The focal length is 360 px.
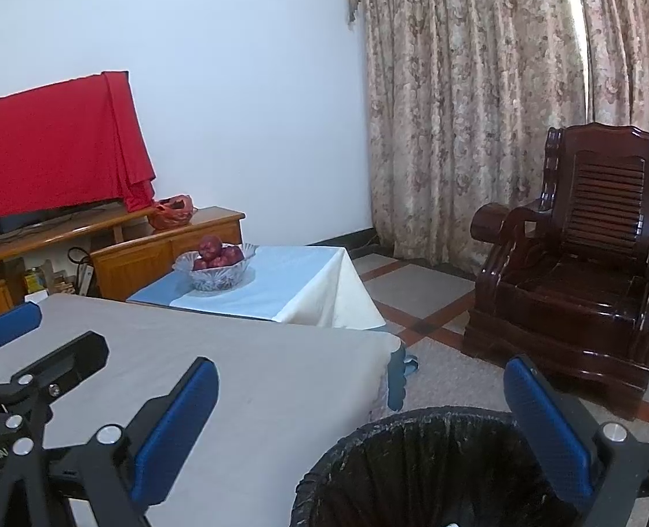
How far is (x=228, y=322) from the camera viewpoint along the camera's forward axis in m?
0.829

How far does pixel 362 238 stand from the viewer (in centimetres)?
292.1

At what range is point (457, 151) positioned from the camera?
208.2cm

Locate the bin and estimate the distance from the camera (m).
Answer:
(447,447), 0.416 m

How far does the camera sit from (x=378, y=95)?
253.3cm

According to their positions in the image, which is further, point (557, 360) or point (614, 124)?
point (614, 124)

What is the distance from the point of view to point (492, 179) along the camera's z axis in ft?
6.330

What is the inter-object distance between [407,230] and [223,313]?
6.334ft

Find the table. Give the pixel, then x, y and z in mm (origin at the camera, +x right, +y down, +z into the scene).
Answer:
(256, 401), at (-115, 224, 545)

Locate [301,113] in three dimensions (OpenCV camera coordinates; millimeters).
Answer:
(-180, -1062, 2382)

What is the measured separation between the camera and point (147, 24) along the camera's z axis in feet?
5.167

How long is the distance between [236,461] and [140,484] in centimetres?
42.1

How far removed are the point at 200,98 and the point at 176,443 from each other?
7.346 feet

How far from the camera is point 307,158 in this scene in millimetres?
2501

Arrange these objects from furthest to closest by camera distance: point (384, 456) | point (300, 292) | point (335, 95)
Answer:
1. point (335, 95)
2. point (300, 292)
3. point (384, 456)

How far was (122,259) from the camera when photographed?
146.7cm

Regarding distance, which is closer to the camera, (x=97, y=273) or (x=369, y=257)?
(x=97, y=273)

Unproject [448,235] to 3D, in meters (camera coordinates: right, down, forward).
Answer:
(0.841, -0.188, 2.326)

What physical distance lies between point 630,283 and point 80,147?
248.5 centimetres
